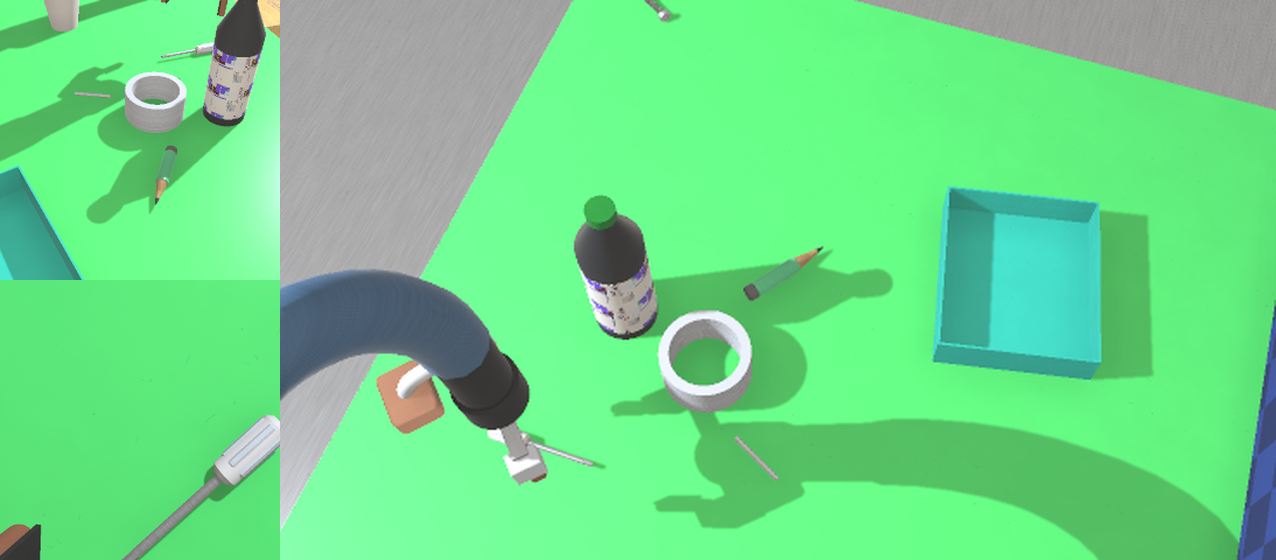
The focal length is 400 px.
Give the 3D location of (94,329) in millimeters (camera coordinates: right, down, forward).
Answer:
(-25, -50, 225)

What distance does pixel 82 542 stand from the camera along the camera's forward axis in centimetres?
24.3

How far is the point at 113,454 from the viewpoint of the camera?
23.3 cm

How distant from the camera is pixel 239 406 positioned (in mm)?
220

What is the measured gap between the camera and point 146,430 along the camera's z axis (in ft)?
0.751

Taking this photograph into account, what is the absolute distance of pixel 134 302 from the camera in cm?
22.0

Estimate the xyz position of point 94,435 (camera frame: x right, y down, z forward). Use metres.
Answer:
(-0.025, 0.008, 0.233)

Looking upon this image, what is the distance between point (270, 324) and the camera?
0.211 metres

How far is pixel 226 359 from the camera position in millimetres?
217

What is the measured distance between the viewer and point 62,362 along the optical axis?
0.755 ft

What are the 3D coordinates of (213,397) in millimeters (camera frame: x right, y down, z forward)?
(41, -13, 221)

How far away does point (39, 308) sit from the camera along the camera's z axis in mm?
228
